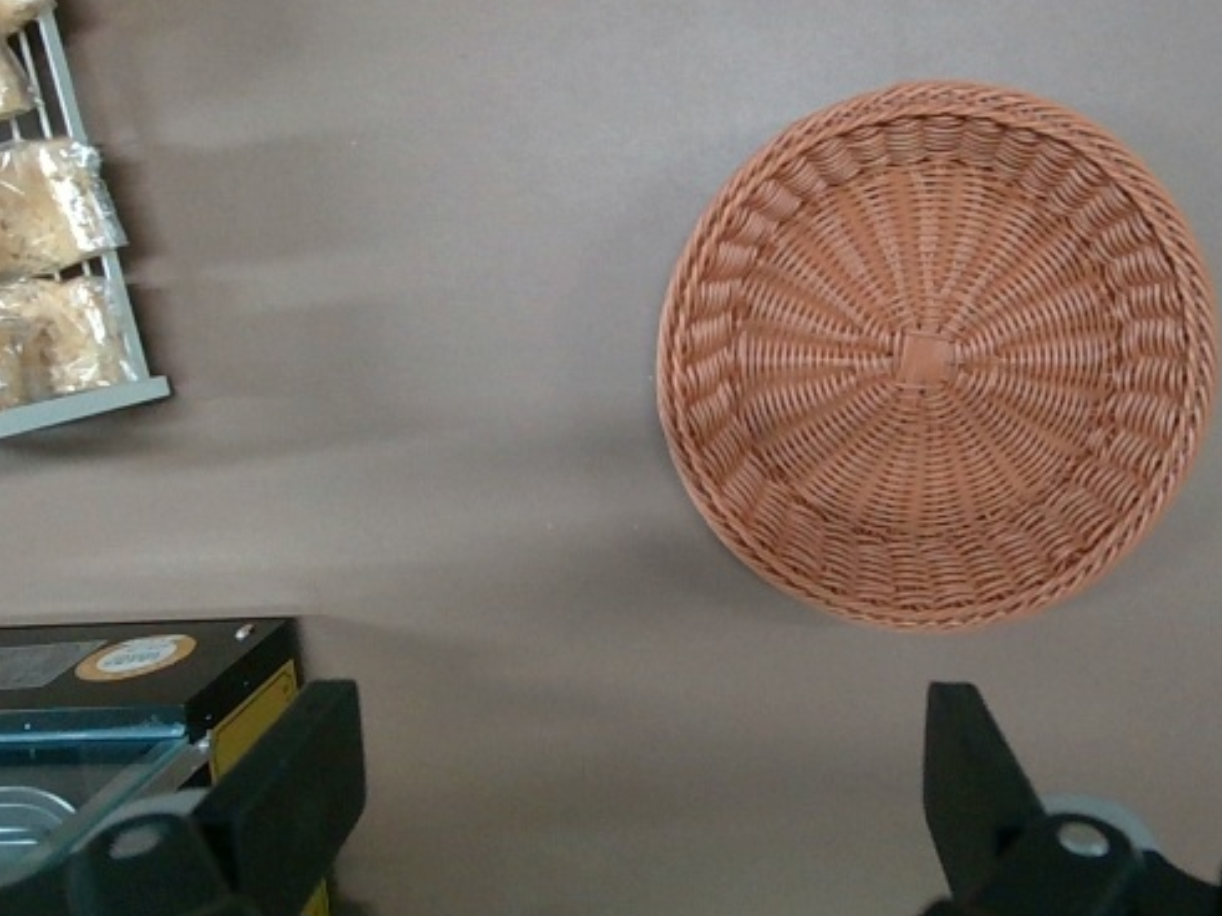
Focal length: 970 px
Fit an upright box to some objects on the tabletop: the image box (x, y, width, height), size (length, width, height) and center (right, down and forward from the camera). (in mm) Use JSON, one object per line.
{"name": "round wicker basket", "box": [657, 82, 560, 548], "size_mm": [283, 282, 57], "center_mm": [173, -53, 517]}

